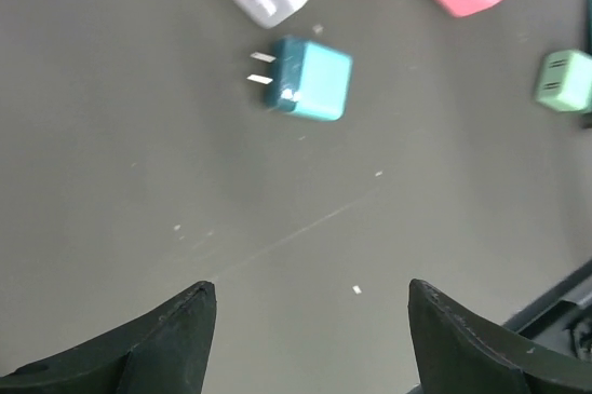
Input: How far should you strafe to line up with the teal plug at (308, 84)? Measure in cm. Count right as positive.
Output: -0.2
Input: Moving forward 11 centimetres along where it's aimed, does the hand stay short of the teal plug at (308, 84)? Reply YES or NO.
Output: YES
Input: Relative to the gripper, how far over to the left or right is the cube at (569, 73)? Measure in cm. Use signs: + is right.
Output: 20.6
